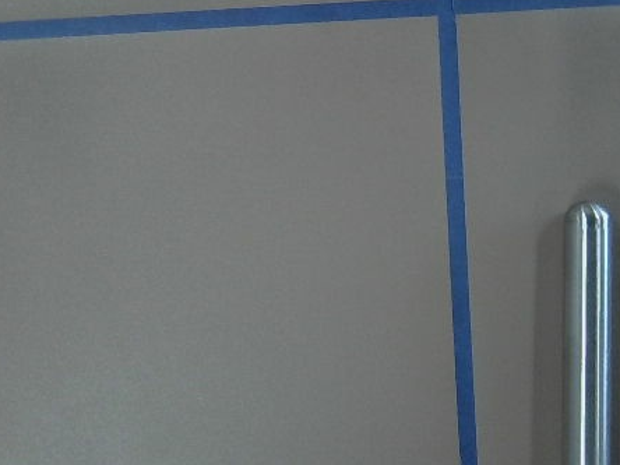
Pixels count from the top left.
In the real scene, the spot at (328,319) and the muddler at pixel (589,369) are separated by 145 millimeters, point to point.
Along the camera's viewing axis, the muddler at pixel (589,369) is 344 millimeters out.
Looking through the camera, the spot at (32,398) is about 385 millimeters away.
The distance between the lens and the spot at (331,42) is 349 millimeters.
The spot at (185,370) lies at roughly 376 millimeters from the camera.
